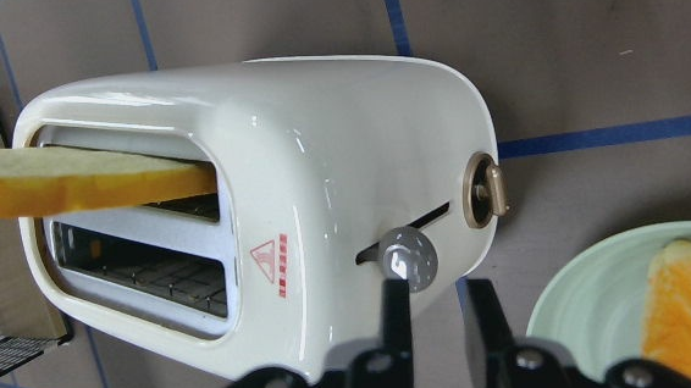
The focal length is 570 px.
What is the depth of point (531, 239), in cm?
33.5
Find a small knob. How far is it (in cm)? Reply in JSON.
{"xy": [408, 253], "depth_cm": 20.3}
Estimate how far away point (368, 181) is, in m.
0.213
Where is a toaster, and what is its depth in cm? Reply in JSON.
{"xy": [343, 158], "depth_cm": 20.7}
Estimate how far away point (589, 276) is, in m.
0.308
